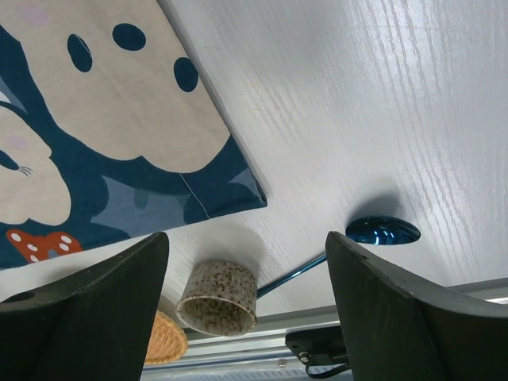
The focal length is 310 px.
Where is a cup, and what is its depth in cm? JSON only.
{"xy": [218, 298], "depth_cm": 25.0}
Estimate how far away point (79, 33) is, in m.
0.162
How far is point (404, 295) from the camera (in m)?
0.076
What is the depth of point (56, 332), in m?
0.063
